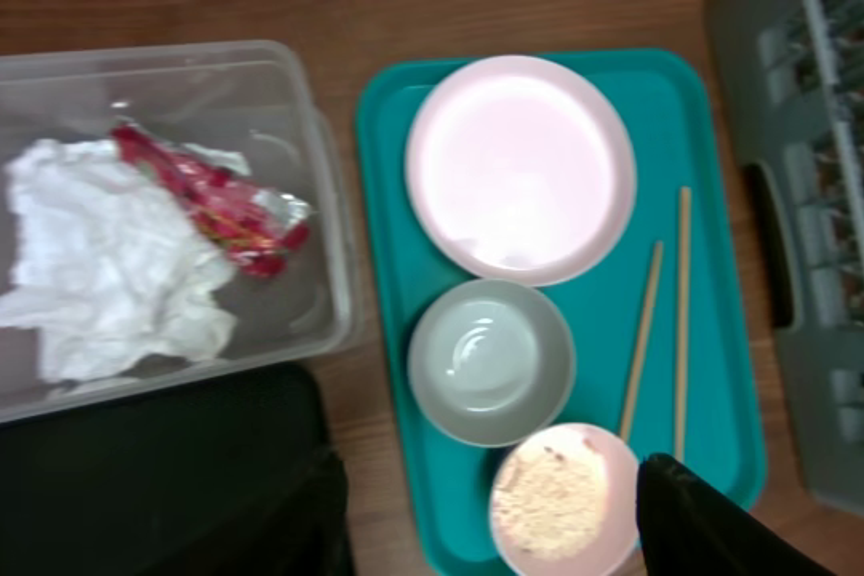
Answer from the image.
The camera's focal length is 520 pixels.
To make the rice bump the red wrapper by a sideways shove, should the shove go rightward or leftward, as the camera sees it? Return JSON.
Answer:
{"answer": "leftward"}
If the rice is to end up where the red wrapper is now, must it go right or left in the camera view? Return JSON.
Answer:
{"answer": "left"}
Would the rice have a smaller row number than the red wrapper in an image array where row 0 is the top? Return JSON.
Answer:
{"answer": "no"}
